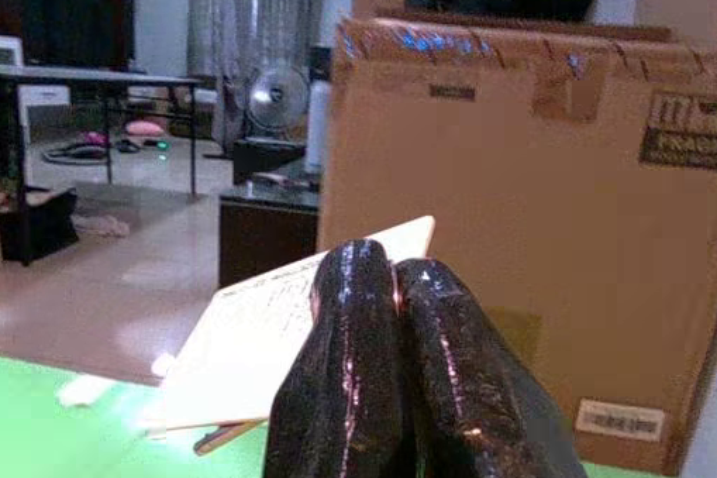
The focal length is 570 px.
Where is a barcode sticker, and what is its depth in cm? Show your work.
Location: (619, 420)
Endpoints: (577, 414), (664, 427)
Size in pixels = √((664 − 577)² + (427 − 414)²) = 88 px
Actual size ≈ 6.9 cm
Distance = focal length × actual size ÷ size in pixels = 570 × 6.9 ÷ 88 = 44.7 cm
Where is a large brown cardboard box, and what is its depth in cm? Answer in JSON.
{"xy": [528, 220], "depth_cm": 44.1}
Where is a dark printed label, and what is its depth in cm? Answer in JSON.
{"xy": [700, 133], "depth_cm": 40.5}
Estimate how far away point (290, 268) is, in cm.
16.9
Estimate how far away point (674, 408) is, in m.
0.462
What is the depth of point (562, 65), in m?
0.409
